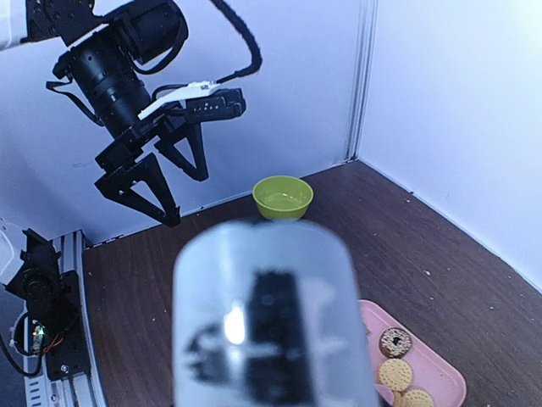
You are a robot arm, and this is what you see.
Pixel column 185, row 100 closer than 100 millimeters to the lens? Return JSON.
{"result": false}

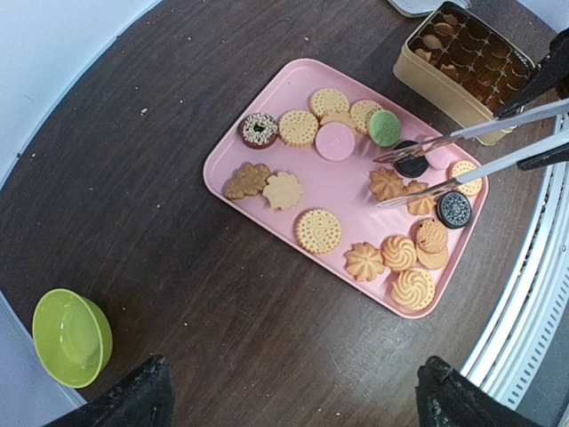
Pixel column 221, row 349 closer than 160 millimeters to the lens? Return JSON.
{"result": false}

